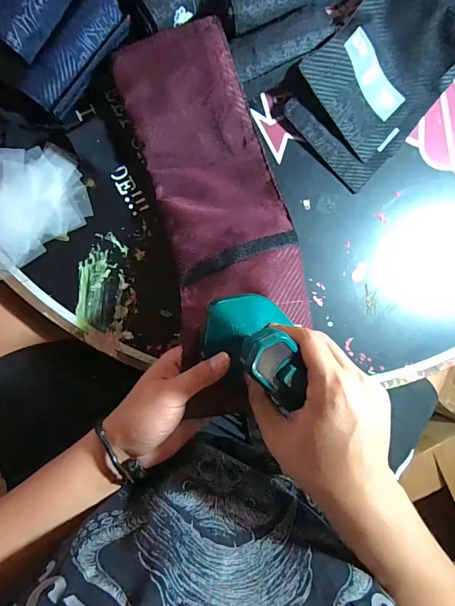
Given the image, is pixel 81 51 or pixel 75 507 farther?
pixel 81 51

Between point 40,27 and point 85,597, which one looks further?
point 40,27

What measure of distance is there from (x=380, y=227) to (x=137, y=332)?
0.330 meters

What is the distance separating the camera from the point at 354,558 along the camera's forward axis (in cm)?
27.5

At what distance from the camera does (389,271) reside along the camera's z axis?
0.471 meters

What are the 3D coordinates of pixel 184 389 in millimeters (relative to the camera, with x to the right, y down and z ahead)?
(-35, 71, 307)

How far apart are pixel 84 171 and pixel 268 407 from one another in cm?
35.5

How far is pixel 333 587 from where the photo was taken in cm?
25.1

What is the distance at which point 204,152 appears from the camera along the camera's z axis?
1.410ft

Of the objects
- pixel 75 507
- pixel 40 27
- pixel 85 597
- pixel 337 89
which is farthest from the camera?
pixel 337 89

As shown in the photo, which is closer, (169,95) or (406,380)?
(169,95)

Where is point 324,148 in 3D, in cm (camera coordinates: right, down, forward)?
(12.0, -19.2, 46.3)

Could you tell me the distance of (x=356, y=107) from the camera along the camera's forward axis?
0.456 metres

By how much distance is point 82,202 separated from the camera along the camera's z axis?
45.5cm

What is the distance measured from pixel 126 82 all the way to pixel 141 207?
5.27 inches

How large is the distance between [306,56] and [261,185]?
154 millimetres

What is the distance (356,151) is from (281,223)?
159 millimetres

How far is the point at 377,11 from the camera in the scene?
448 mm

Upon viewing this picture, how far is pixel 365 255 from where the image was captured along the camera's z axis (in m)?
0.470

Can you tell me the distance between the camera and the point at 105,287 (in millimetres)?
454

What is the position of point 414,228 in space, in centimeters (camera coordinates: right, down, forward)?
(23.8, -9.5, 47.7)

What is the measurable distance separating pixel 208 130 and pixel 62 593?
16.68 inches

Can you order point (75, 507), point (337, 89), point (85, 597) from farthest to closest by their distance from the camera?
1. point (337, 89)
2. point (75, 507)
3. point (85, 597)
